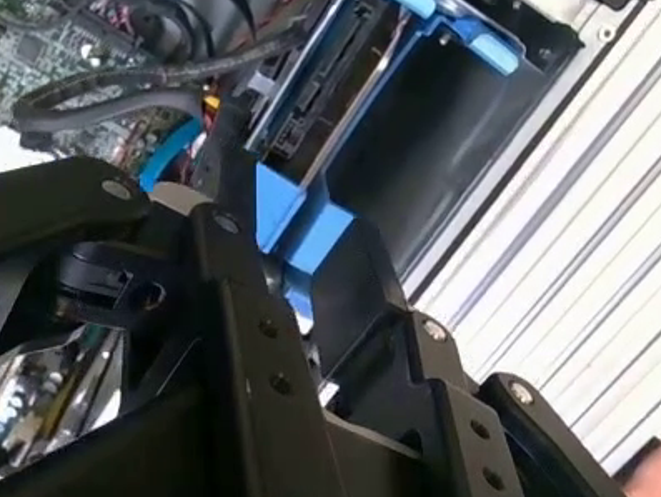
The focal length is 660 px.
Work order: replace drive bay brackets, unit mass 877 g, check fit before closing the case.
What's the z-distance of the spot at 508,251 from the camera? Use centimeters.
40.5 centimeters
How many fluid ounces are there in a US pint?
16 US fluid ounces
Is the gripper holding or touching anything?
Its jaws are around or very near a blue plastic part, but it's hard to tell whether they are gripping it.
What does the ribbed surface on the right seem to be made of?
It seems to be made of metal, probably aluminium.
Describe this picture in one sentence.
A black robotic gripper reaches toward blue plastic parts inside an opened computer case, with cables and a circuit board on the left and a ribbed, pale metal surface on the right.
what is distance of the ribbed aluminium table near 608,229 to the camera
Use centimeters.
40.2 centimeters
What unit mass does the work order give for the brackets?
The work order gives a unit mass of 877 g.
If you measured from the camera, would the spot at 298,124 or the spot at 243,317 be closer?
the spot at 243,317
